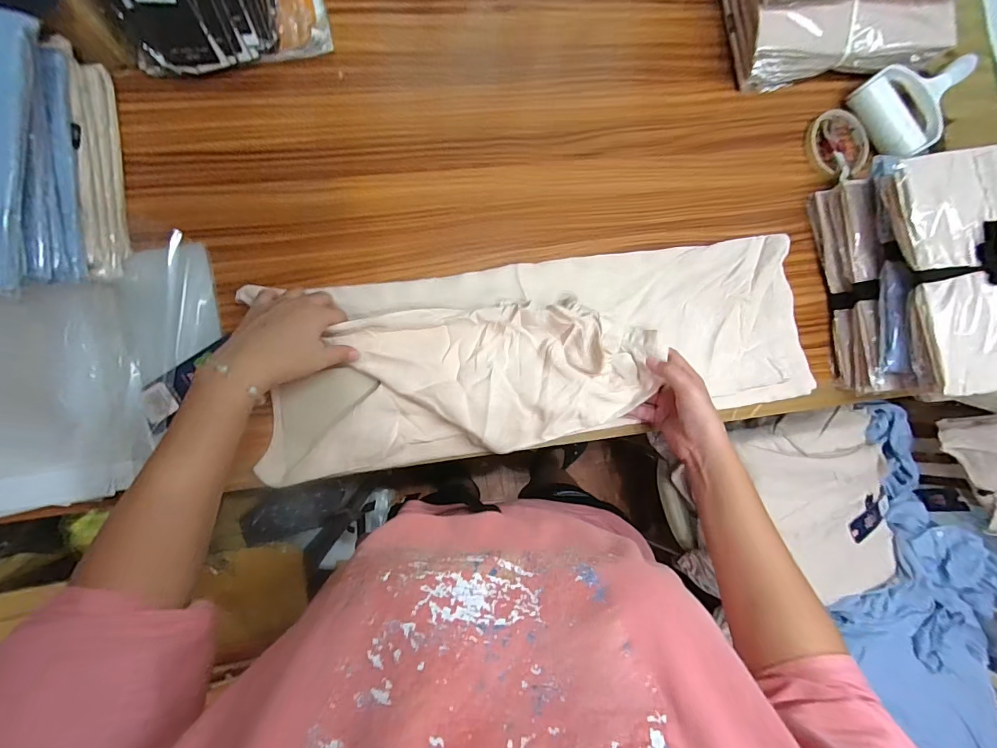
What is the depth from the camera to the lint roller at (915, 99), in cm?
54.3
